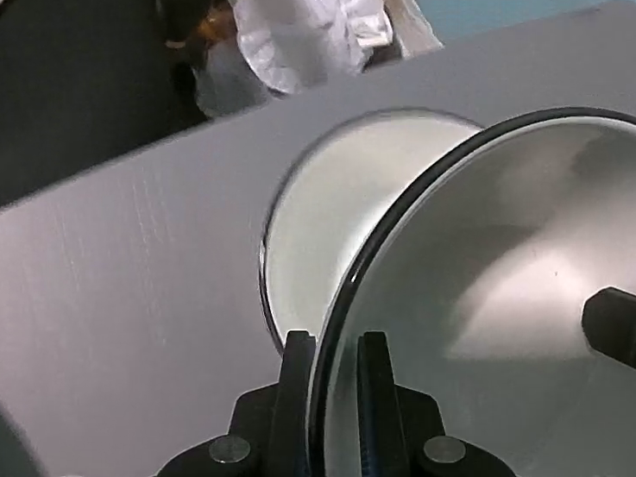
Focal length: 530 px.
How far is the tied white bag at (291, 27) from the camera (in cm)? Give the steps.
Physical size ≈ 19.7 cm
Opposite edges: (238, 43), (382, 0)
Size in pixels = √((382 - 238)² + (43 - 0)²) = 150 px
Depth = focal length × physical size / size in pixels = 530 × 19.7 / 150 = 69.6 cm
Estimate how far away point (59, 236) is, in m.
0.218
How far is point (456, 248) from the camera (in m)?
0.122
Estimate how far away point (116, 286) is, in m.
0.218
